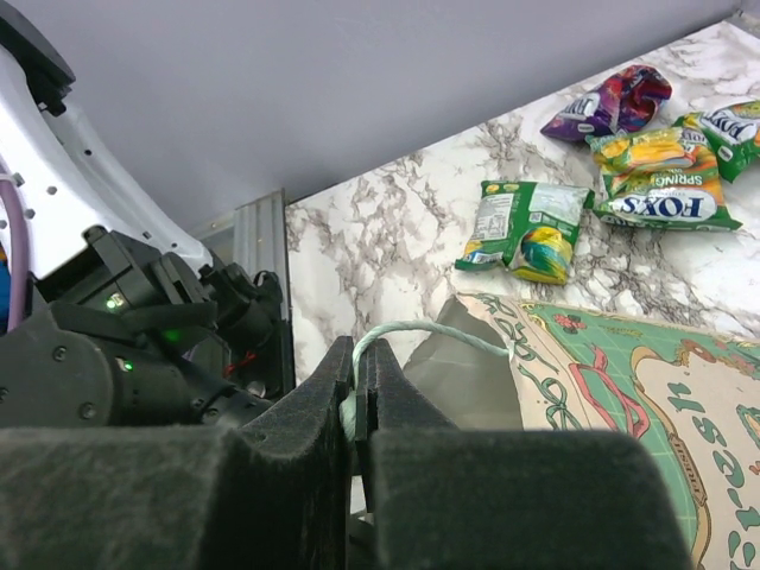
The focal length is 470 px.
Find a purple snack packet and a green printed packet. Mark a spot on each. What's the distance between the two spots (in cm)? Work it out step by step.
Purple snack packet: pixel (624, 103), depth ~ 55.0 cm
Green printed packet: pixel (539, 213), depth ~ 51.2 cm
Gap across the image ~ 17.8 cm
Depth gap = 55.0 - 51.2 = 3.8 cm
Straight-line distance = sqrt(gap across the image**2 + depth gap**2) = sqrt(17.8**2 + 3.8**2) = 18.2 cm
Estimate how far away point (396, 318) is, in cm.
55.1
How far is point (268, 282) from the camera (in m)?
0.640
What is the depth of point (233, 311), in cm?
52.0
